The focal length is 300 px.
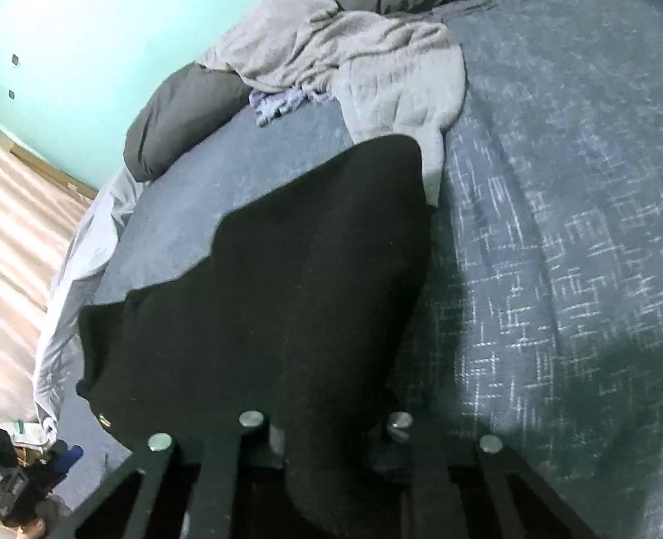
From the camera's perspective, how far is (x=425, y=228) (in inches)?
5.25

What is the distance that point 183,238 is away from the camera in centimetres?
41.3

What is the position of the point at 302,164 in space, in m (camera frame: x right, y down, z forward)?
(-0.030, -0.109, 0.296)

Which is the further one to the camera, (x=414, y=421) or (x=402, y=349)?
(x=402, y=349)

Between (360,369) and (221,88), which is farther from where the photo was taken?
(221,88)

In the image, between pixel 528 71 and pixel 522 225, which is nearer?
pixel 522 225

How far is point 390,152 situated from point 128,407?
299 millimetres

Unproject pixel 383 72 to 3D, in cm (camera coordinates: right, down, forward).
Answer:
(6.2, -23.2, 29.2)

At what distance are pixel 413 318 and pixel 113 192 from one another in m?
1.301

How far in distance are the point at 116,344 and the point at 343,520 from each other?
1.099 ft

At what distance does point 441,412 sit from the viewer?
0.372 ft

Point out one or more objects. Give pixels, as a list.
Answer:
- black garment (301, 294)

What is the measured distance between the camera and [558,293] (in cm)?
10.6

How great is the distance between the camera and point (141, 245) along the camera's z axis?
0.621m

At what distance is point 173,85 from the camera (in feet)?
2.286

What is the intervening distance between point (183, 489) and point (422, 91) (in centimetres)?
31.5

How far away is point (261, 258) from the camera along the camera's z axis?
0.596 ft

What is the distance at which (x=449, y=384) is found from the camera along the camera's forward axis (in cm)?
11.8
